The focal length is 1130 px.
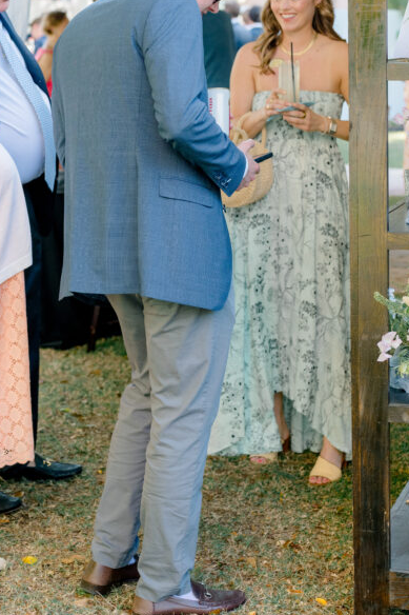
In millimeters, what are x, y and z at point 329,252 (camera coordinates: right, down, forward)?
(450, -199, 4067)

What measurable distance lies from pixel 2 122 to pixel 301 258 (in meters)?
1.21

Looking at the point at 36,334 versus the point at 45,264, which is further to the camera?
the point at 45,264

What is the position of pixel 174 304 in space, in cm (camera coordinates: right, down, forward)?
(-8, -1, 280)

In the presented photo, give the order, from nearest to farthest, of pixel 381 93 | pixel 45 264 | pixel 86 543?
1. pixel 381 93
2. pixel 86 543
3. pixel 45 264

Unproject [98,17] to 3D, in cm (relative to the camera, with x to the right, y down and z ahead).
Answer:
(-26, -70, 271)

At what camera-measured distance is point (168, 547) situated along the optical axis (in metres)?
2.94

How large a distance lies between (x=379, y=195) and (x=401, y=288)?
5210mm

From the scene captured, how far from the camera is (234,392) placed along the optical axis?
4257 mm

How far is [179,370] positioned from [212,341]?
0.37 ft

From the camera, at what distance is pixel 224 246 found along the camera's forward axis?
2.83m

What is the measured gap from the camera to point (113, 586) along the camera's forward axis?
3190 mm

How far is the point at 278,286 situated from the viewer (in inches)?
165

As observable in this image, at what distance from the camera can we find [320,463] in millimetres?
4122

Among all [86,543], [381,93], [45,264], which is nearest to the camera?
[381,93]

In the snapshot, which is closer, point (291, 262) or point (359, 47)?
point (359, 47)

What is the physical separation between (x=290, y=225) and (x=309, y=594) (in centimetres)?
144

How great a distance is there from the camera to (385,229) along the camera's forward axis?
2697 millimetres

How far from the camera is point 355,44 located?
2637mm

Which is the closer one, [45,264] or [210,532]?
[210,532]

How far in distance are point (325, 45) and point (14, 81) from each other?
1.13 m

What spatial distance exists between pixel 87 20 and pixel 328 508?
1889 millimetres

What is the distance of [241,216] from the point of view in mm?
4123
